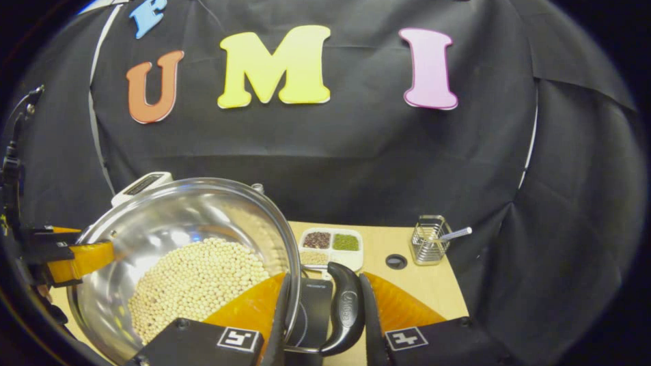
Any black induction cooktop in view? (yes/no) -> yes
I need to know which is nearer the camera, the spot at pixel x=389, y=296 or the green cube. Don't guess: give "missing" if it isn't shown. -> missing
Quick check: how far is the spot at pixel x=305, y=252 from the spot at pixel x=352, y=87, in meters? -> 0.52 m
